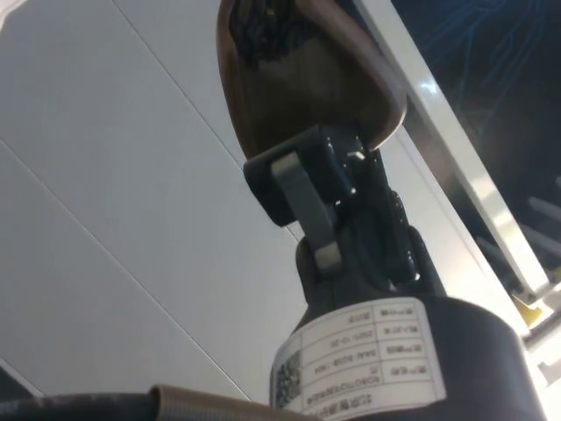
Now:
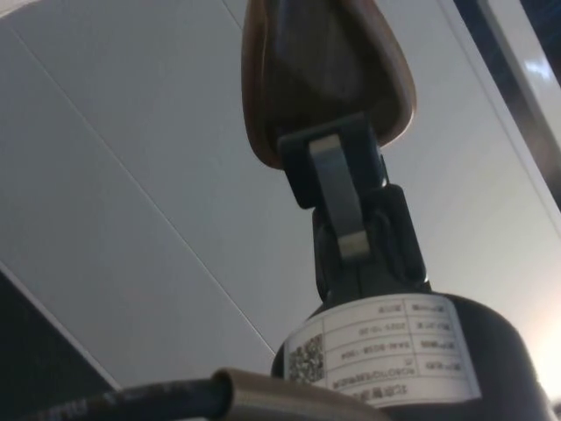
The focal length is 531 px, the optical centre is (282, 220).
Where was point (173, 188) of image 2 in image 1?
[108, 212]
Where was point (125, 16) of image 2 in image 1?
[52, 54]
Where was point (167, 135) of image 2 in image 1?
[99, 163]
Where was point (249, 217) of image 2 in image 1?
[183, 234]
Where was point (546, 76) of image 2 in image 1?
[435, 93]
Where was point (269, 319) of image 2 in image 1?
[209, 329]
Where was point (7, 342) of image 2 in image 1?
out of view
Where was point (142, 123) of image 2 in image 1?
[73, 153]
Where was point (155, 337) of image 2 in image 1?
[99, 358]
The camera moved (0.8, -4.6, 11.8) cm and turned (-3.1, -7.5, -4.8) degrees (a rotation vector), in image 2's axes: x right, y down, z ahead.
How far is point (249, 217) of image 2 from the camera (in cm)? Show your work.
Same point in image 1: (183, 234)
Lens distortion: small
With the camera's turn undone = (183, 234) rotated by (3.1, 7.5, 4.8) degrees = (254, 200)
Shift in y = 200 − 217 = -17 px
Pixels from centre = 200 − 220 = -20 px
Depth = (focal length × move down − pixels from centre × move ahead) ÷ shift = (531 × (-4.6) − (-20) × 11.8) ÷ (-17) = (-2442.6 − (-236)) ÷ (-17) = -2206.6 ÷ (-17) = 129.8 cm
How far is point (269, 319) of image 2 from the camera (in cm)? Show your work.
Same point in image 1: (209, 329)
Lens distortion: small
With the camera's turn undone = (209, 329) rotated by (3.1, 7.5, 4.8) degrees = (272, 295)
Shift in y = 295 − 319 = -24 px
Pixels from centre = 295 − 220 = 75 px
Depth = (focal length × move down − pixels from centre × move ahead) ÷ shift = (531 × (-4.6) − 75 × 11.8) ÷ (-24) = (-2442.6 − 885) ÷ (-24) = -3327.6 ÷ (-24) = 138.7 cm
